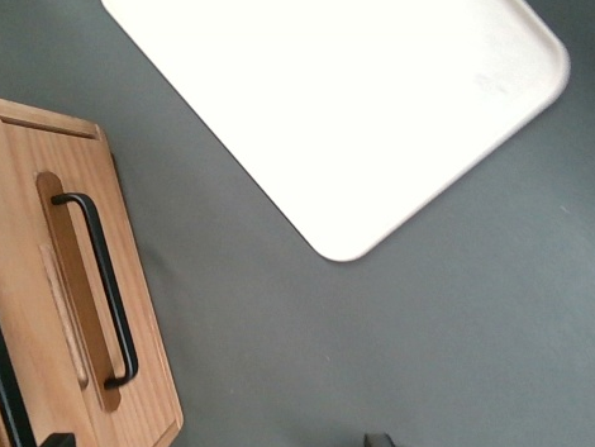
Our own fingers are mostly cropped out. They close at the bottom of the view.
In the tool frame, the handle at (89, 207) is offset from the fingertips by 4.7 in left, 3.1 in up and 10.1 in forward.
